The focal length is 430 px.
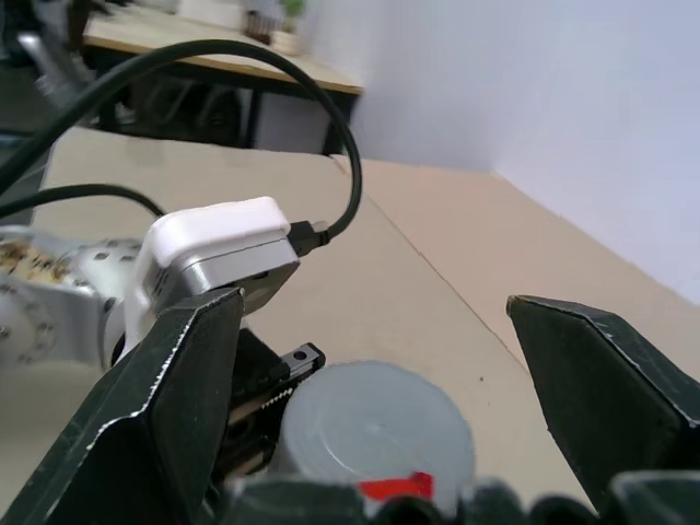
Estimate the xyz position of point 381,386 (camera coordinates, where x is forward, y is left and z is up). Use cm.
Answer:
(11.7, -1.0, -3.4)

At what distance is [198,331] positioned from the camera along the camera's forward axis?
0.073m

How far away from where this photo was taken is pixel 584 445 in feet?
0.248

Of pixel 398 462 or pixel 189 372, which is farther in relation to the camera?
pixel 398 462

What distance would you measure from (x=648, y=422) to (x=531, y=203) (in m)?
0.818

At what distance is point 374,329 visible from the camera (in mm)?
370

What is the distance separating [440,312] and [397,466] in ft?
1.092

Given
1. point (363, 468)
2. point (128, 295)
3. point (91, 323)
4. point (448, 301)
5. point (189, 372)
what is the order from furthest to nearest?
point (448, 301)
point (91, 323)
point (128, 295)
point (363, 468)
point (189, 372)

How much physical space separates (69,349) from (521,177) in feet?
2.685

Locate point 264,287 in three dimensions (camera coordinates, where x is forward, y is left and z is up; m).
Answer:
(0.141, 0.026, -0.009)

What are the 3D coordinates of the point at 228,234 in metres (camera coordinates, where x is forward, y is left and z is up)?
(0.125, 0.034, 0.007)

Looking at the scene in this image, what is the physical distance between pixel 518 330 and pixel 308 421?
54mm

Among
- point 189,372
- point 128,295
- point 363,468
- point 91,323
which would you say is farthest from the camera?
point 91,323

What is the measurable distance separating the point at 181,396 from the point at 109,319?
143mm

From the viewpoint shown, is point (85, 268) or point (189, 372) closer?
point (189, 372)

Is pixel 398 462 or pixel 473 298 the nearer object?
pixel 398 462

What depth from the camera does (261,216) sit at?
5.34 inches

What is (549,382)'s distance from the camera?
0.280 ft

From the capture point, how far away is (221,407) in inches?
3.37

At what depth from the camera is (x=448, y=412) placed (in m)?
0.114

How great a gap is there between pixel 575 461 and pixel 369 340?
0.921ft

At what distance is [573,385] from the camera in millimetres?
77

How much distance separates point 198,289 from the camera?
117mm
